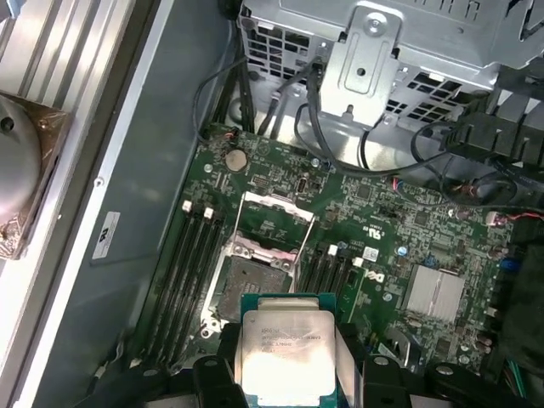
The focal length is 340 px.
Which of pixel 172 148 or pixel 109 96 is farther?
pixel 172 148

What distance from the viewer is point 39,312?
0.163m

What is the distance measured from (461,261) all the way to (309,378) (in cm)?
22.2

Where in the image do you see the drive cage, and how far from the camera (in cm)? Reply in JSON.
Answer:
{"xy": [399, 59], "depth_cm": 24.2}

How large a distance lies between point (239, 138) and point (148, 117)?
12.6 cm

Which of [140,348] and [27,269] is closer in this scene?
[140,348]

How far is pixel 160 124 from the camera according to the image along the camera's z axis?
229 mm

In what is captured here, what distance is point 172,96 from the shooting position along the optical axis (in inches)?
9.25

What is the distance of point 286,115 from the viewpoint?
33.6cm

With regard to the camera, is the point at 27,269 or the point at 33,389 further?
the point at 27,269

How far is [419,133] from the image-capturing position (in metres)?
0.306

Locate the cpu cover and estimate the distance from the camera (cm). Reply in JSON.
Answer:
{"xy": [276, 203], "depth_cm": 31.5}

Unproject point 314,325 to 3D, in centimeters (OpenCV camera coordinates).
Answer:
(2.1, 5.5, 15.7)

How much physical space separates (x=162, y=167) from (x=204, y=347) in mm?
168

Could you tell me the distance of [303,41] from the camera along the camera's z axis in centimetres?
25.6

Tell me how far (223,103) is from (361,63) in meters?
0.148

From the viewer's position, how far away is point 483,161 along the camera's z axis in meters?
0.265

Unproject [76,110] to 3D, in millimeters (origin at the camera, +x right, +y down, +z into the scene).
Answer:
(-201, -102, 349)

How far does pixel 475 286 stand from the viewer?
30.7cm
